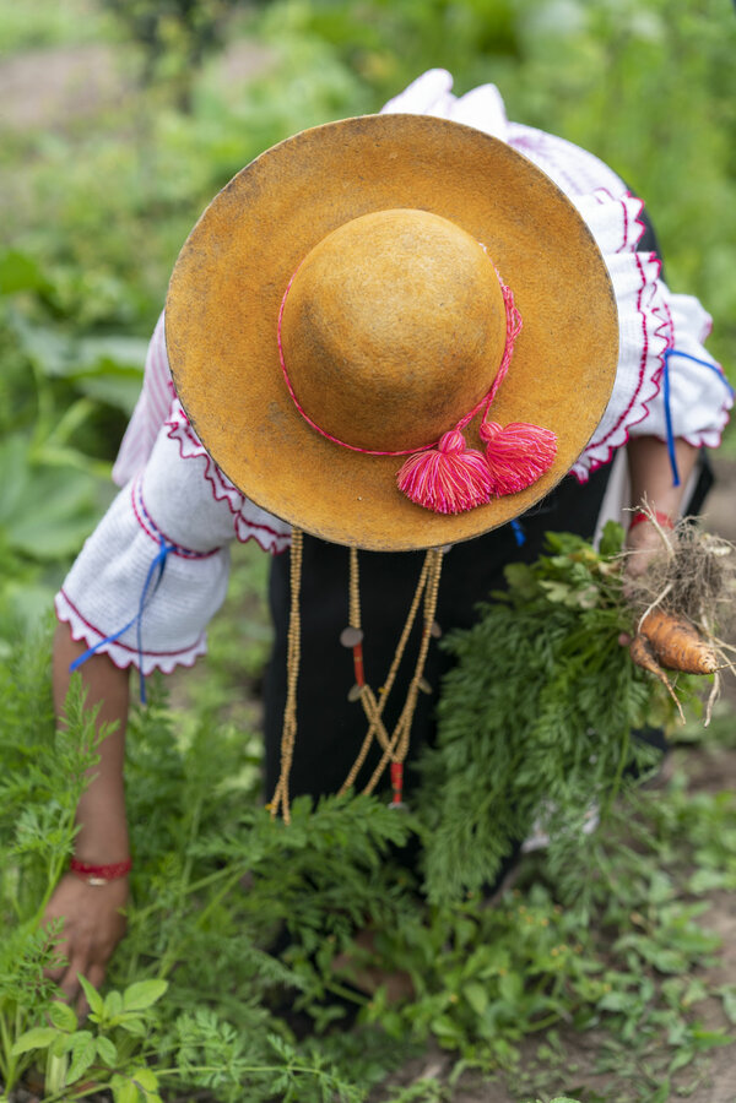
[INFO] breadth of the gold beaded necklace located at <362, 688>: 0.15 m
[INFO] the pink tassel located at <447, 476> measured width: 0.07 m
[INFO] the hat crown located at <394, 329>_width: 0.19 m
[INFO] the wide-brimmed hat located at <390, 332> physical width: 0.38 m
